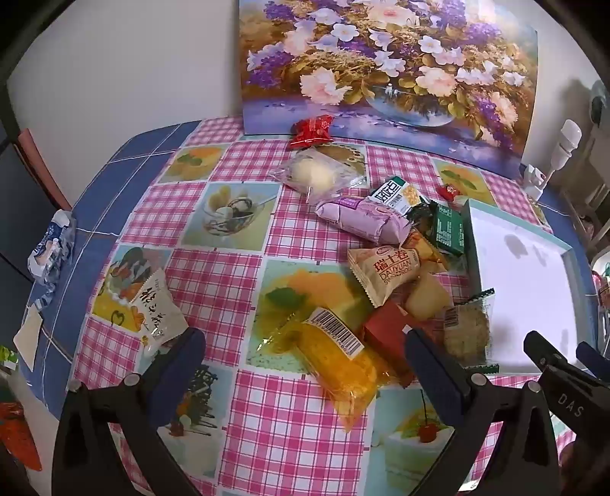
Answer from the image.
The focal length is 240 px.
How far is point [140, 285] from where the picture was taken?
It's about 24.6 centimetres away.

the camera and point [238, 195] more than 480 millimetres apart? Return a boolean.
false

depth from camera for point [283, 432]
16.6 centimetres.

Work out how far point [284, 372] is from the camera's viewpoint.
The depth is 19.6 centimetres.

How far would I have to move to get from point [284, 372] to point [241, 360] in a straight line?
I get 4.3 centimetres.

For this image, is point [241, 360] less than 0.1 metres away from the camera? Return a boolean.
false

